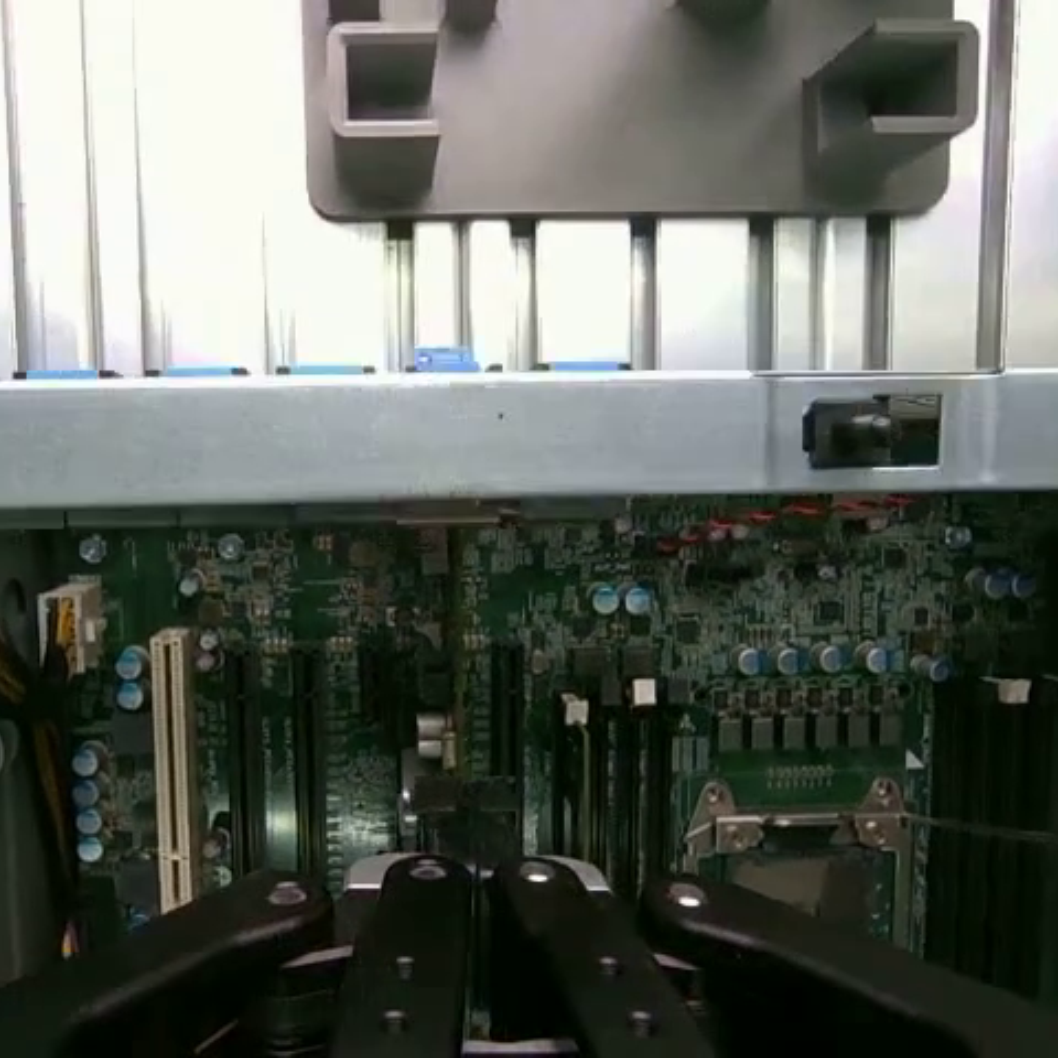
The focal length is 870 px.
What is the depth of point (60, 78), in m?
0.272
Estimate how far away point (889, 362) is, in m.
0.289
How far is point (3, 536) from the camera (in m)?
0.240
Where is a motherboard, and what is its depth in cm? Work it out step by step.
Position in the image: (638, 688)
Edge pixels: (71, 722), (931, 722)
Size in pixels = 931 - 71 = 860 px
True size ≈ 27.3 cm
Distance = focal length × true size / size in pixels = 870 × 27.3 / 860 = 27.6 cm
